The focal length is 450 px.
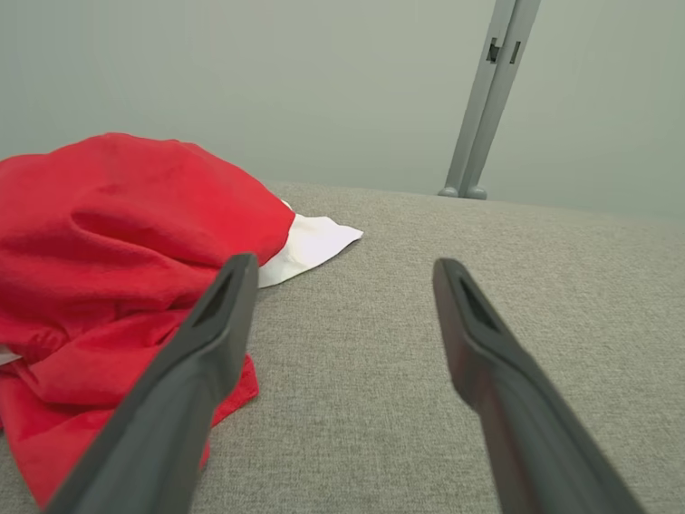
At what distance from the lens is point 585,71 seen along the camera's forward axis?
0.71 meters

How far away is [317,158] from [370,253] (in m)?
0.44

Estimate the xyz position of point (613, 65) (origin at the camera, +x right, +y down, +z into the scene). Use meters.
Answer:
(0.438, -0.309, 0.708)

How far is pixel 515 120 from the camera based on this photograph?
75.2 cm

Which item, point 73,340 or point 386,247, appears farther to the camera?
point 386,247

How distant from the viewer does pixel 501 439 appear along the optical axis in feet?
0.23

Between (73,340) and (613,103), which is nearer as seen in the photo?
(73,340)

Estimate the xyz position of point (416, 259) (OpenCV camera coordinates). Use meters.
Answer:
(0.057, 0.002, 0.349)

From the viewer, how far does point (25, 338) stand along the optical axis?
7.16 inches

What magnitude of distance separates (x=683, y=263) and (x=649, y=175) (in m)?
0.50

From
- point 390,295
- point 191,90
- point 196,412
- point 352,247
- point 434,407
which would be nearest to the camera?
point 196,412

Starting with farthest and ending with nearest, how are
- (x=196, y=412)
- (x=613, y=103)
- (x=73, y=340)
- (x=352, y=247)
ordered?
(x=613, y=103), (x=352, y=247), (x=73, y=340), (x=196, y=412)

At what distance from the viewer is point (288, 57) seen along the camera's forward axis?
2.164ft

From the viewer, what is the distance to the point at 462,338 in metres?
0.09

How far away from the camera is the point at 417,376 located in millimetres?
254

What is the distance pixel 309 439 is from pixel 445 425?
7.2cm

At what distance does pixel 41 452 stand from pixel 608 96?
87.1cm

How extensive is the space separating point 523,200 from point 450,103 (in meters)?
0.25

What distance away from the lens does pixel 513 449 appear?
0.07 meters

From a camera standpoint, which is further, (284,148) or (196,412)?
(284,148)

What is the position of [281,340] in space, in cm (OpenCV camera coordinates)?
(-3.6, 4.9, 26.1)

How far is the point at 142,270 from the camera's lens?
0.645 ft

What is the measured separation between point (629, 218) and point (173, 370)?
1.877 feet
